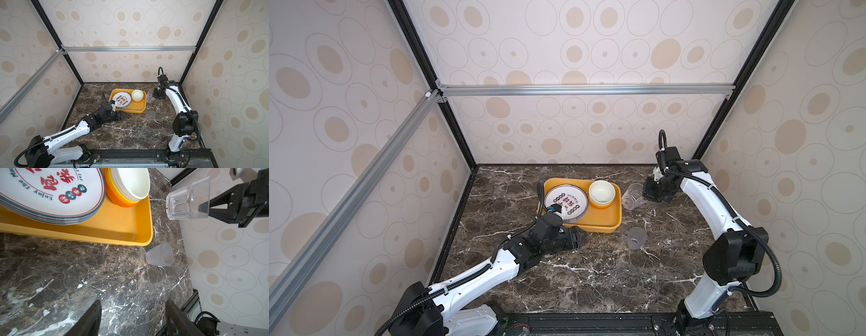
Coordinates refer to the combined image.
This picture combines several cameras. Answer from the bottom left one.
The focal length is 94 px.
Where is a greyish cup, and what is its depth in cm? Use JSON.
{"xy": [160, 255], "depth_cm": 29.5}
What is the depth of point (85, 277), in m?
0.217
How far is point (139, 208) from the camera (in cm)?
32.7
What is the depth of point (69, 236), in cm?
14.7
